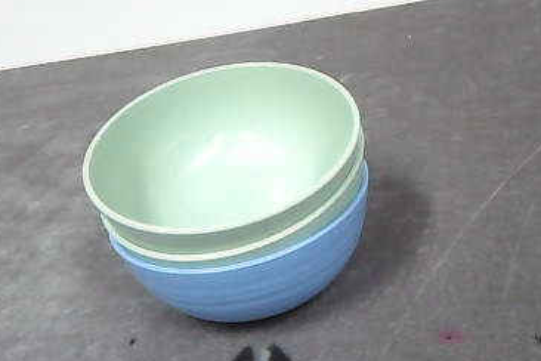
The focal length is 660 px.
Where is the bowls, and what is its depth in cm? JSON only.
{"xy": [229, 185], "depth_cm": 37.8}
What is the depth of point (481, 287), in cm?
32.3
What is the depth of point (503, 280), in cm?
32.4
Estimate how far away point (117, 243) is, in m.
0.311
